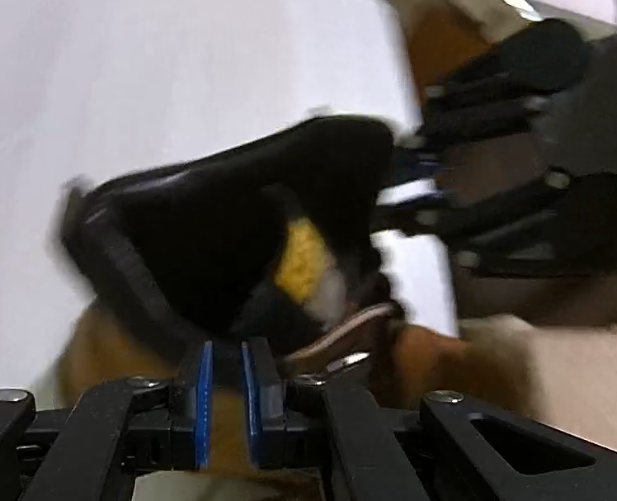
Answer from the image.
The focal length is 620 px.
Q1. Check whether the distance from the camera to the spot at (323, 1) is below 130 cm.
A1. yes

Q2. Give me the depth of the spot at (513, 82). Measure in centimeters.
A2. 23.9 cm

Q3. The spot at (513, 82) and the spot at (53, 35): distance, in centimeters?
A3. 34.6 cm

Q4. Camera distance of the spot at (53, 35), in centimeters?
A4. 42.0 cm

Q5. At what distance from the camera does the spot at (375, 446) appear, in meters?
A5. 0.080 m

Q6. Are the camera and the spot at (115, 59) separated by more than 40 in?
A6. no

